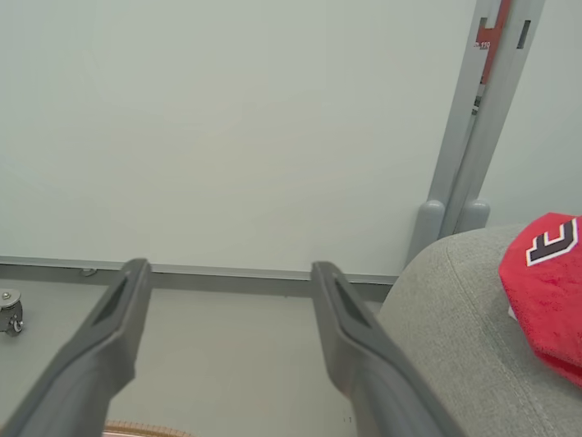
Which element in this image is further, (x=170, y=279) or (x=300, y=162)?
(x=170, y=279)

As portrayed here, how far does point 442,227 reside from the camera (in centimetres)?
72.5

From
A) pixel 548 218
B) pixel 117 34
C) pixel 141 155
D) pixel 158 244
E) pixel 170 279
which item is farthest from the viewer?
pixel 170 279

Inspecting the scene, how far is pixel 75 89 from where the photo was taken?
23.12 inches

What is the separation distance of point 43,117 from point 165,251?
0.314m

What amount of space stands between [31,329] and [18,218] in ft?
0.715

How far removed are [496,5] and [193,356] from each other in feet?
2.194

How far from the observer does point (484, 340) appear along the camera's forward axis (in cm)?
32.2

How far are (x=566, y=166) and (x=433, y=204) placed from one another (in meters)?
0.194

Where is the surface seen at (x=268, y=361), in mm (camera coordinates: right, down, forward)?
(-37, 241, 672)

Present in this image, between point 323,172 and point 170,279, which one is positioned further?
point 170,279

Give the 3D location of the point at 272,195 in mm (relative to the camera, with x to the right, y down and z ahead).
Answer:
(-31, -39, 688)

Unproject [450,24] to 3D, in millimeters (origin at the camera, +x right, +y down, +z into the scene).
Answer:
(203, -252, 577)

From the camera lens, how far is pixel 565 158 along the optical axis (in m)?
0.672

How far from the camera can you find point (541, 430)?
0.258 m

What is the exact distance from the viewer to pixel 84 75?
0.578 m

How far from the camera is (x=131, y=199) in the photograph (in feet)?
2.252

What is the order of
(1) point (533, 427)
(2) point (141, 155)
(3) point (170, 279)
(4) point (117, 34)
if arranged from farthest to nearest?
(3) point (170, 279) → (2) point (141, 155) → (4) point (117, 34) → (1) point (533, 427)

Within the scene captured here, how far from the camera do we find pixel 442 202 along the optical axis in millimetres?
702

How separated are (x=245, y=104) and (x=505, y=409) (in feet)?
1.610

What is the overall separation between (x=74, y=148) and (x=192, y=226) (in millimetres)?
244

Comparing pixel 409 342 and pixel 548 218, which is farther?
pixel 409 342

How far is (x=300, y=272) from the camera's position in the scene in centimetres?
76.7
